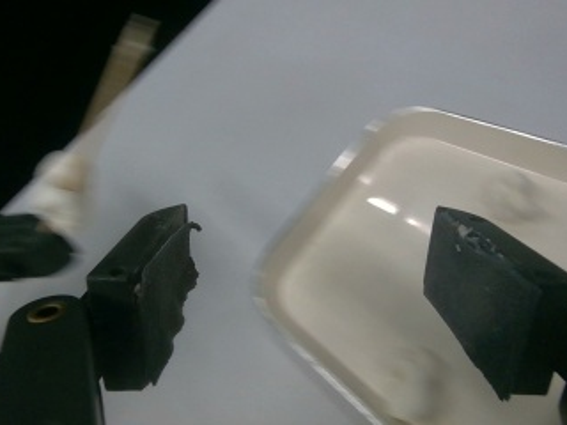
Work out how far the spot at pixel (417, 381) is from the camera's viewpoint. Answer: 0.170 meters.
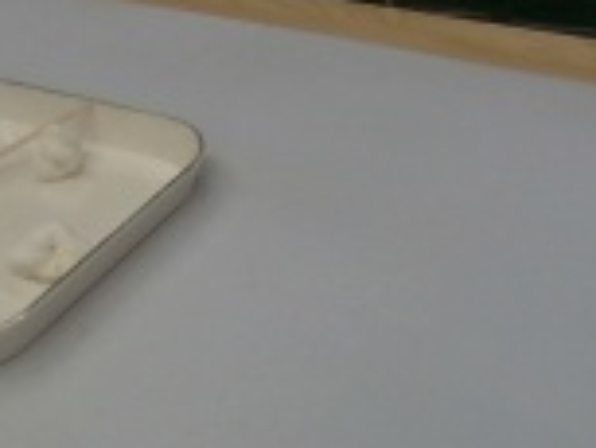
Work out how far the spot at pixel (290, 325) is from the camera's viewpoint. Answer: 0.272 meters.
